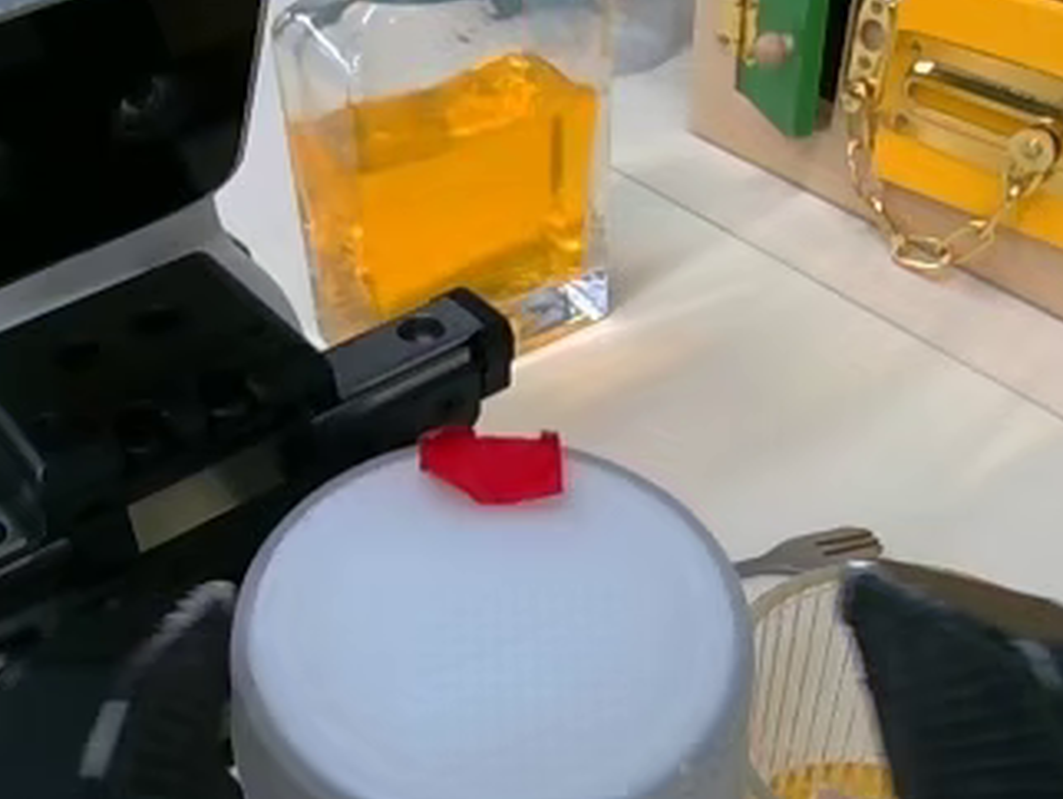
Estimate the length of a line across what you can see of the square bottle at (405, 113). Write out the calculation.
Real size ~ 9.8 cm
Opposite edges: (280, 110), (604, 120)
Apparent size = sqrt((604 - 280)**2 + (120 - 110)**2) = 324 px
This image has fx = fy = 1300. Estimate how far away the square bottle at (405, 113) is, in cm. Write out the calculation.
Depth = focal length * real size / apparent size = 1300 * 9.8 / 324 = 39.3 cm
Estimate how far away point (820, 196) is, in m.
0.49
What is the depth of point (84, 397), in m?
0.14
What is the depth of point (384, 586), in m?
0.10
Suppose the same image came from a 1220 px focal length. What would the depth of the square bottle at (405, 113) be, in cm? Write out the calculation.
Depth = focal length * real size / apparent size = 1220 * 9.8 / 324 = 36.9 cm
